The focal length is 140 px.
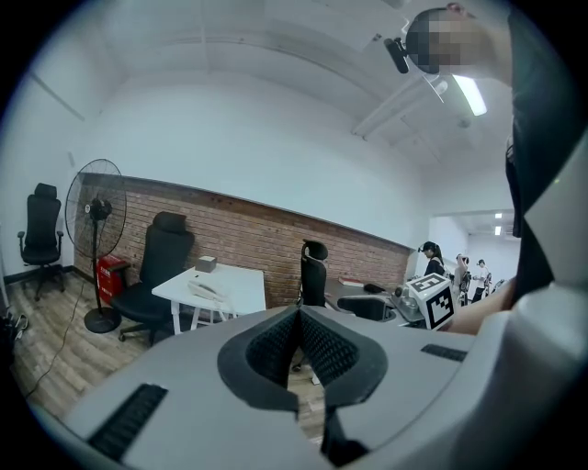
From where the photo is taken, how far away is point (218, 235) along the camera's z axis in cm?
129.3

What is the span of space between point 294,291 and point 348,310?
1381 millimetres

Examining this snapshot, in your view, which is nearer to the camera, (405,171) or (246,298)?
(246,298)

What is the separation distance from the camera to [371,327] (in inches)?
2.82

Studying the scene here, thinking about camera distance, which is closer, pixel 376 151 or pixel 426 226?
pixel 376 151

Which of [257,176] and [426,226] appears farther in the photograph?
[426,226]

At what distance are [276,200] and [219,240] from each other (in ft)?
2.330

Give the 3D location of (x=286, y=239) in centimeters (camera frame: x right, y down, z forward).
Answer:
(-12.2, 3.7, 151.3)

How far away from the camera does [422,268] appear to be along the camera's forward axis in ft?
7.045

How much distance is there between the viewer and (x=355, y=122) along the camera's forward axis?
165.0cm

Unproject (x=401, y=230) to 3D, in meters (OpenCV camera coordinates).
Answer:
(1.683, -0.081, 1.946)

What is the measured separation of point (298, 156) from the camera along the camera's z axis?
54.95 inches

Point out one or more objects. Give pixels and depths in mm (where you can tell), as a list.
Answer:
- white table (242, 281): 1004 mm
- black office chair (155, 271)

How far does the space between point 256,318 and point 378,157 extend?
8.057 feet

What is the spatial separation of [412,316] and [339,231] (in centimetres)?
161.6

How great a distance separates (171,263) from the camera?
100.2cm

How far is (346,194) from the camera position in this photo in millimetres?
1592

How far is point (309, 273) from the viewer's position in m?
1.114
